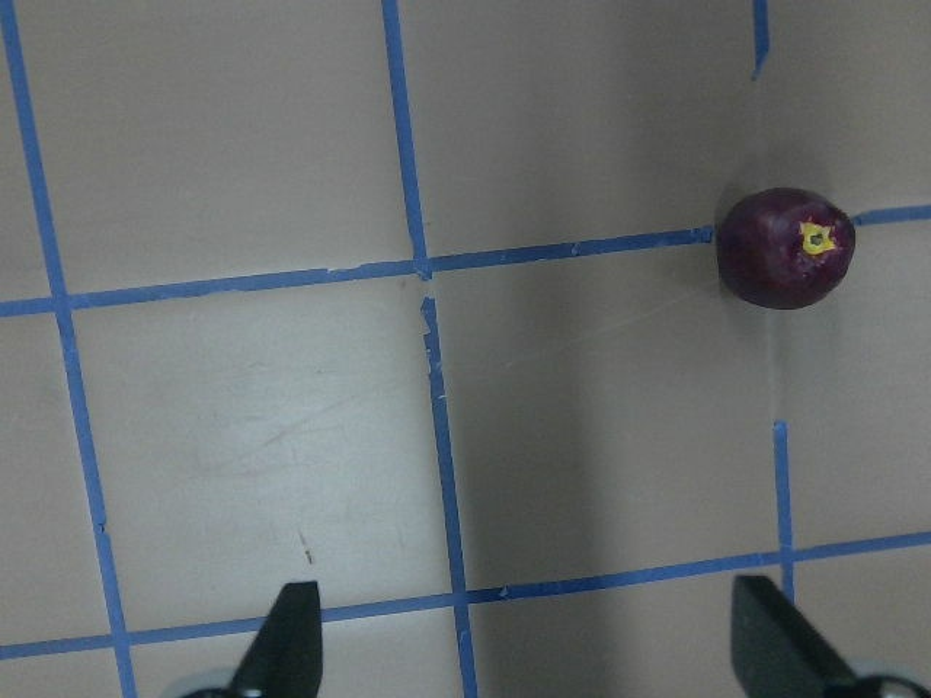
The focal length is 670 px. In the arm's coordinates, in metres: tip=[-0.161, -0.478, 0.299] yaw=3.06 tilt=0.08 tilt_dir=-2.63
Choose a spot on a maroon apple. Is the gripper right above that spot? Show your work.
Maroon apple: pixel (783, 243)
Going straight down, the gripper lands at: (463, 404)
Gap right in the picture ~ 0.185 m
Gap up in the picture ~ 0.100 m
Picture right, in the arm's axes = (cos(yaw), sin(yaw)) = (cos(3.06), sin(3.06)) = (-0.997, 0.082)
Picture up, in the arm's axes = (-sin(yaw), cos(yaw)) = (-0.082, -0.997)
Move = gap right * picture right + gap up * picture up = 0.185 * (-0.997, 0.082) + 0.100 * (-0.082, -0.997) = (-0.193, -0.085) m
Target = tip + move = (-0.161, -0.478) + (-0.193, -0.085) = (-0.354, -0.563) m
Length of the move = sqrt((-0.193)**2 + (-0.085)**2) = 0.211 m
Lined up (within 0.02 m)? 0.211 >= 0.02, so no
